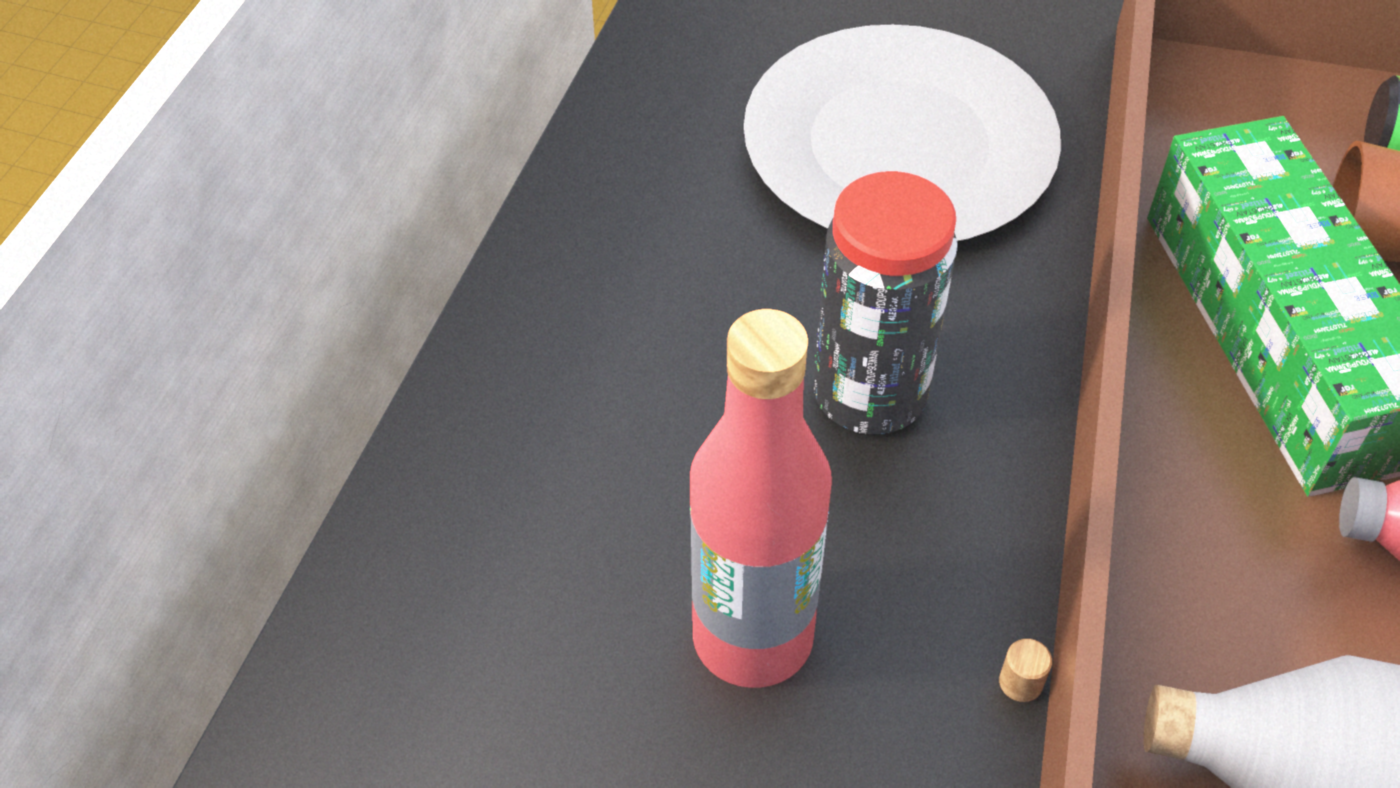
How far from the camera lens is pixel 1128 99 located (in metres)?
0.880

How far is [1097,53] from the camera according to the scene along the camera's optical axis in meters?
1.016

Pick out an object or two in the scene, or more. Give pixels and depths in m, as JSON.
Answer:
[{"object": "plate", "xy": [903, 122], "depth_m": 0.972}, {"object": "cylinder", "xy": [1025, 670], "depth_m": 0.718}]

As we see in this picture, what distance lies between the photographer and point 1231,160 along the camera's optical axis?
33.64 inches

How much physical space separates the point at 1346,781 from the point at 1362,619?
0.151 metres

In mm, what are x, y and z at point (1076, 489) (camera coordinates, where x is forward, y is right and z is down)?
(781, 192, 49)

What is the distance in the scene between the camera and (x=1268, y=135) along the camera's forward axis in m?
0.866

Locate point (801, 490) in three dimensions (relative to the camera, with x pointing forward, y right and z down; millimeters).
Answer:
(625, 41, 39)

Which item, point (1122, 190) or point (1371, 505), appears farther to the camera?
point (1122, 190)

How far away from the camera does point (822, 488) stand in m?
0.637

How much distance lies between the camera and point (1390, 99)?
914mm

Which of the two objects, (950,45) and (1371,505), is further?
(950,45)

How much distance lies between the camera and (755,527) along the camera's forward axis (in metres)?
0.629

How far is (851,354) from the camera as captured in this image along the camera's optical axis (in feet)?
2.550

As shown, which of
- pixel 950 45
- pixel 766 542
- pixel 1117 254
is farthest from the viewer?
pixel 950 45

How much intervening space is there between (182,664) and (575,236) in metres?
0.334

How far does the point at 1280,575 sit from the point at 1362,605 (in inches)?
1.60

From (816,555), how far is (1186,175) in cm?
35.4
